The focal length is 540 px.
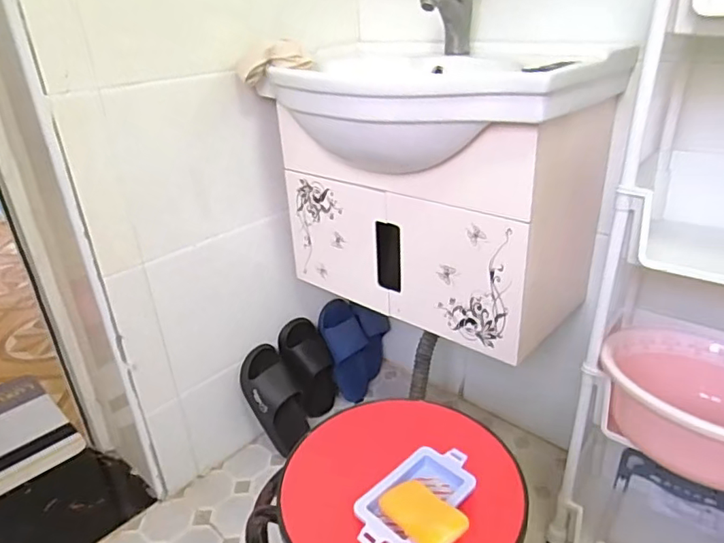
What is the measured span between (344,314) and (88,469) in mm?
672

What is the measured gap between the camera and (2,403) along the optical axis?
4.670 ft

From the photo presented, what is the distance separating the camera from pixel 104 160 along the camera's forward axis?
878 millimetres

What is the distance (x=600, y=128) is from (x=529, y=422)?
0.683 metres

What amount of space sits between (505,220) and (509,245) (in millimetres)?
38

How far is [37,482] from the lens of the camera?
47.01 inches

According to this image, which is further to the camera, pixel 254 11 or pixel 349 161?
pixel 254 11

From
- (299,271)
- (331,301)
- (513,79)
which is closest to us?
(513,79)

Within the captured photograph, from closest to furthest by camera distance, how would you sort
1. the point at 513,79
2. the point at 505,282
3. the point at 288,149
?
the point at 513,79
the point at 505,282
the point at 288,149

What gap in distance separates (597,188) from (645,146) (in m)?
0.124

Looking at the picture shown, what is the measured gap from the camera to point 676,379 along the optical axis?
2.715 ft

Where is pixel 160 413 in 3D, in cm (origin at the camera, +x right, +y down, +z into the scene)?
(-39.6, 27.9, 107.2)

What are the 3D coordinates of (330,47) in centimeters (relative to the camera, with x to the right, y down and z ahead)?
(-6.5, -46.7, 112.5)

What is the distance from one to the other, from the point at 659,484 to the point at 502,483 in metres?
0.574

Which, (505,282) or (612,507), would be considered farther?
(612,507)

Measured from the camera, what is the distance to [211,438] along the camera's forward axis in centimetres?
118.6

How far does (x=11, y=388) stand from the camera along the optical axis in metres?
1.475

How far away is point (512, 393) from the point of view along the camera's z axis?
1.248m

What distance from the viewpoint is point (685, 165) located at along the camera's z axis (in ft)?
2.630

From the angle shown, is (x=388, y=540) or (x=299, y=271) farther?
(x=299, y=271)

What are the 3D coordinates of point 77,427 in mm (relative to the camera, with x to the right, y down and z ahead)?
(-687, 378, 1323)

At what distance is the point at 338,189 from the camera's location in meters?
0.998

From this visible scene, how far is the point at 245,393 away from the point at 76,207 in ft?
1.681
